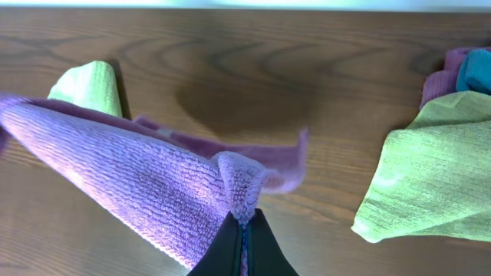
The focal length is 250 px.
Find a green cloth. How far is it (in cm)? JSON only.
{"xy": [428, 195], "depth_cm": 32.8}
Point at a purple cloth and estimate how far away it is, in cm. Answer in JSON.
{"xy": [439, 87], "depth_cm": 35.3}
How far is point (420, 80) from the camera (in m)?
0.380
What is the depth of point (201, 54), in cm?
46.1
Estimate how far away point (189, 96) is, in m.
0.451
